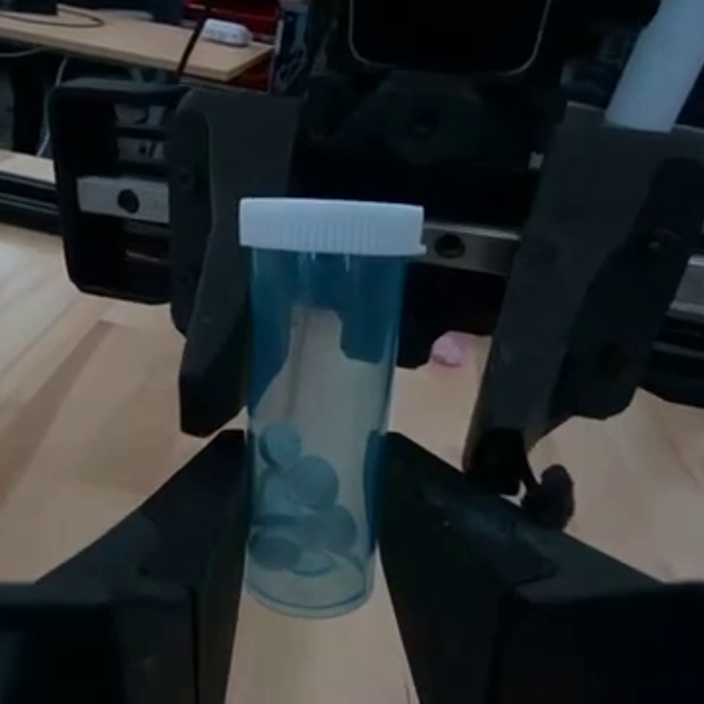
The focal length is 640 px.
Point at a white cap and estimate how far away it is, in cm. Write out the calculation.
Pixel: (286, 223)
Edge pixels: (239, 222), (421, 231)
Span in the image = √((421 − 239)² + (231 − 222)²) = 182 px
Actual span ≈ 2.6 cm
Distance = focal length × actual span ÷ span in the image = 640 × 2.6 ÷ 182 = 9.1 cm
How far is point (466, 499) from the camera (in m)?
0.078
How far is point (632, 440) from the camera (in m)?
0.449
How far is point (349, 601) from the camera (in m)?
0.102
